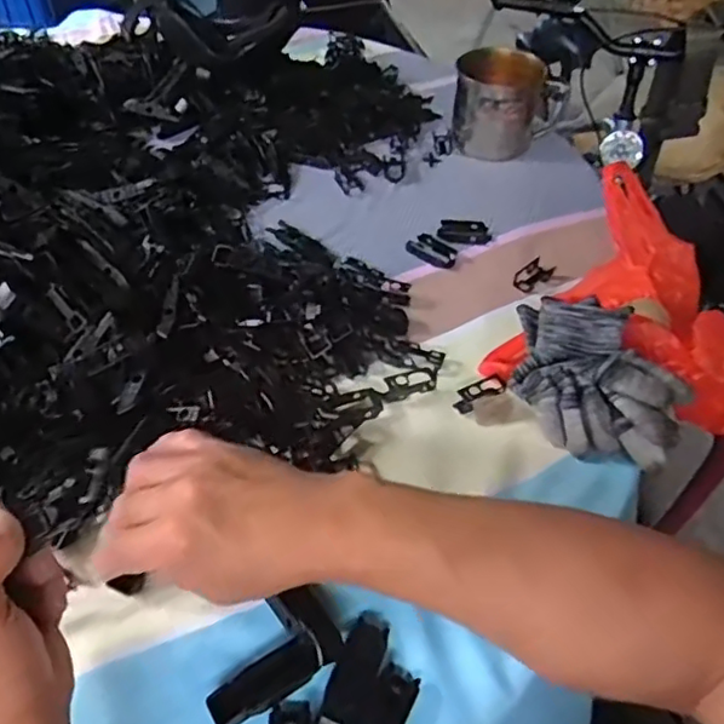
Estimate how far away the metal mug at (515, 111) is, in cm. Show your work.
Edges: (503, 47), (503, 161)
Physical size ≈ 12.6 cm
Size in the image = 161 − 47 = 114 px
Focal length ≈ 690 px
Depth = focal length × physical size / size in the image = 690 × 12.6 / 114 = 76.3 cm
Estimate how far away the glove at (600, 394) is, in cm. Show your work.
Edges: (508, 387), (690, 389)
Physical size ≈ 13.1 cm
Size in the image = √((690 − 508)² + (389 − 387)²) = 182 px
Depth = focal length × physical size / size in the image = 690 × 13.1 / 182 = 49.7 cm
